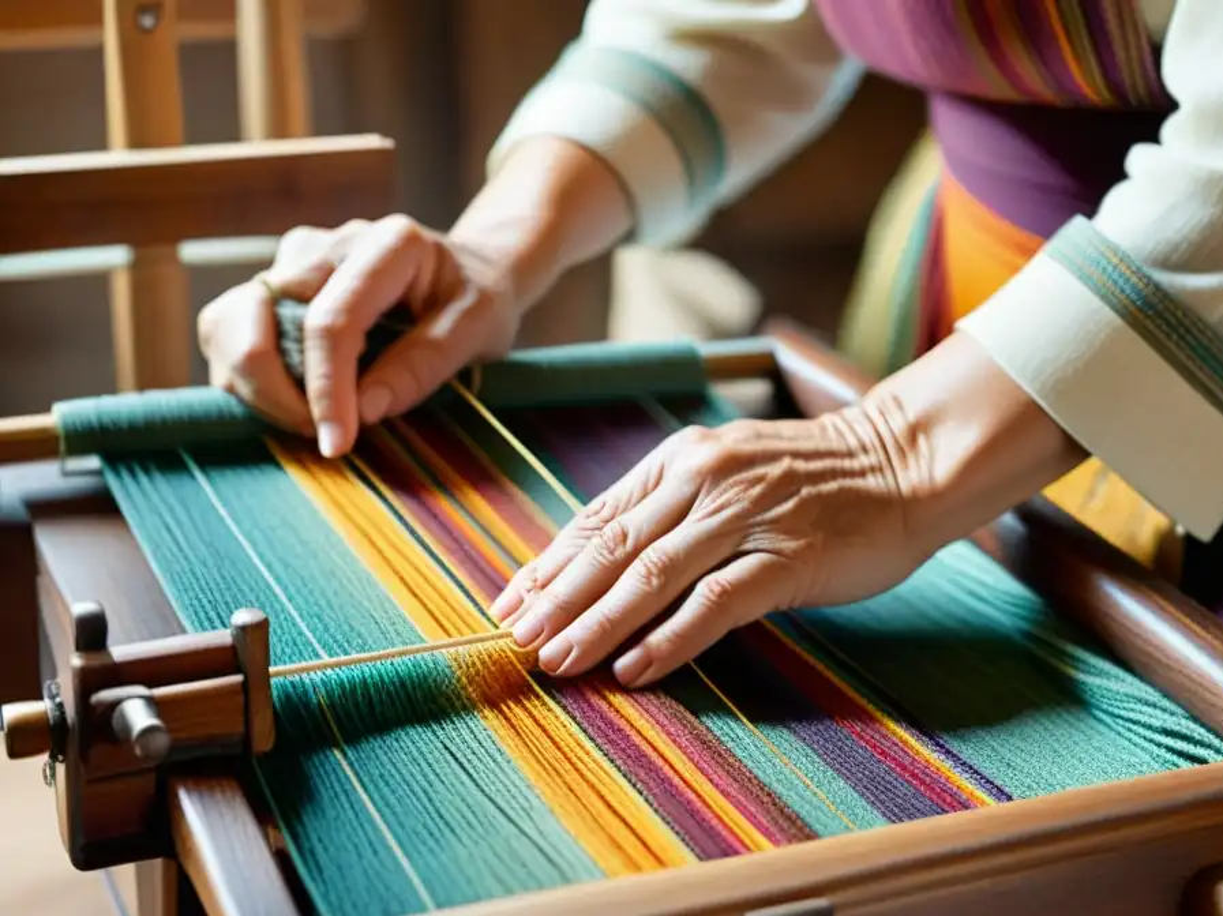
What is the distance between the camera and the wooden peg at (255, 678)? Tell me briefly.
0.891 metres, roughly.
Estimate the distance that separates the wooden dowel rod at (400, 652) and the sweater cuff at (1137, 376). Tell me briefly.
About 0.316 metres.
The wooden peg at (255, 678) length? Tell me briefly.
Looks like 0.051 metres.
